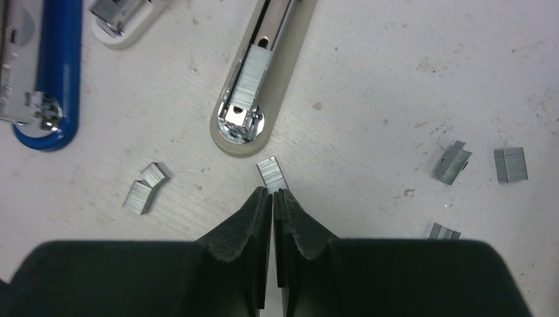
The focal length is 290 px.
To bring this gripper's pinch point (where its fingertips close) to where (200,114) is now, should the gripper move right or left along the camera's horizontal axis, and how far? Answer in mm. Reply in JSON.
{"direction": "left", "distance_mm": 45}

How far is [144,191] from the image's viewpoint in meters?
0.171

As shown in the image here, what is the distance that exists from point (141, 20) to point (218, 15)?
0.158 ft

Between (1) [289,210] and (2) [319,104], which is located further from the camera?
(2) [319,104]

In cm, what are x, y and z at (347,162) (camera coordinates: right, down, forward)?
(4.4, 0.3, 17.8)

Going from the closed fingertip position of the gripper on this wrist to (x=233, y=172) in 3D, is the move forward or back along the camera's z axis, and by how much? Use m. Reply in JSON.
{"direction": "forward", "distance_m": 0.029}

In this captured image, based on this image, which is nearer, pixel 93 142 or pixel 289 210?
pixel 289 210

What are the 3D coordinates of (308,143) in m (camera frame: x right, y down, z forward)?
(0.019, -0.009, 0.179)

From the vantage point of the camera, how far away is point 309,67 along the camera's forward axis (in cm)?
18.1

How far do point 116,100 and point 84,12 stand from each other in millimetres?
63

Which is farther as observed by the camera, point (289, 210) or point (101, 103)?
point (101, 103)

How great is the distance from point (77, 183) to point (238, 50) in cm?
13.1

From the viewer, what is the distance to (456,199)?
17.6cm

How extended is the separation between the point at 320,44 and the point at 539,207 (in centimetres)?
17.0

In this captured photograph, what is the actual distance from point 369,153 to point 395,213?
0.132 feet

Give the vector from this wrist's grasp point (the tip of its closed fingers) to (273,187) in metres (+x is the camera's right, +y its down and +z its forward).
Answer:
(0.000, 0.000, 0.027)

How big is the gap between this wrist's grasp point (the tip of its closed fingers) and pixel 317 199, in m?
0.040

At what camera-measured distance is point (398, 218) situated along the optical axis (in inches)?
6.91

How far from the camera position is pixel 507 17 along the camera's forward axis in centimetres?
18.3

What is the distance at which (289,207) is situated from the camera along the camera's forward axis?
112 mm

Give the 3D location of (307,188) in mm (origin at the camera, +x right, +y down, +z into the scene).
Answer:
(19, 19, 177)

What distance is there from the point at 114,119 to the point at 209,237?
0.449ft

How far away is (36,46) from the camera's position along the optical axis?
0.161m

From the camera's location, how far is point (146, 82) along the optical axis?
0.596 ft

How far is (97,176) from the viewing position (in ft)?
0.586
